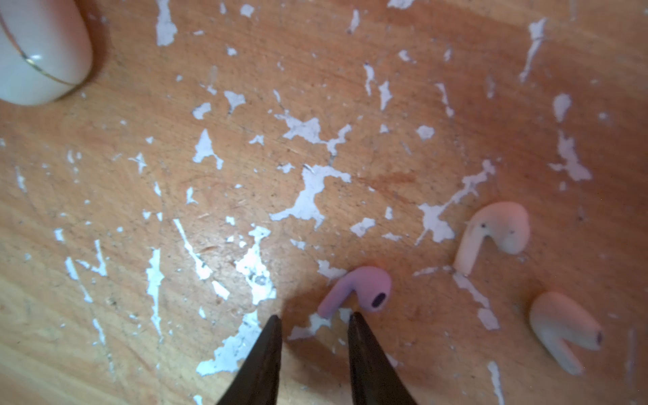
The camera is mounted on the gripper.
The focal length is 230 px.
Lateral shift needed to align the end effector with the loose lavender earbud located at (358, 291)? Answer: Right 1.8 cm
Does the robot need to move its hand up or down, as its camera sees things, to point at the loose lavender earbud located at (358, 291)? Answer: Up
